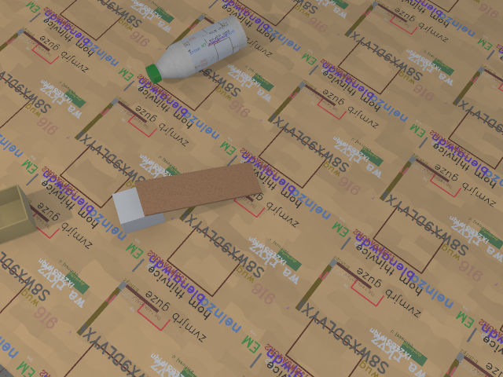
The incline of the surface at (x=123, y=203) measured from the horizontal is 0°.
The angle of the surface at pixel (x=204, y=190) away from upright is 74°.
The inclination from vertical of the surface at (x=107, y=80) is 90°.
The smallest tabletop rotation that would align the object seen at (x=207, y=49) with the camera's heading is 54°.
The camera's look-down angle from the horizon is 67°.
